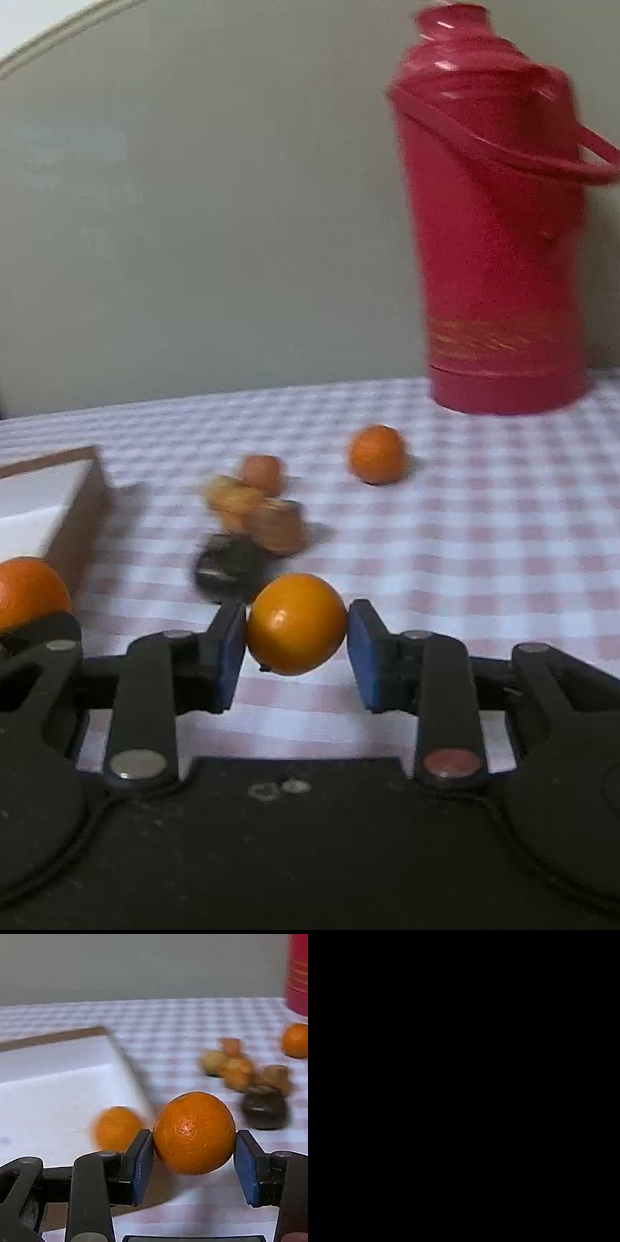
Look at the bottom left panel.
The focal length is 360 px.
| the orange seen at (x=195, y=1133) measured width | 3.5 cm |
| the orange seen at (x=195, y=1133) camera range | 13.9 cm |
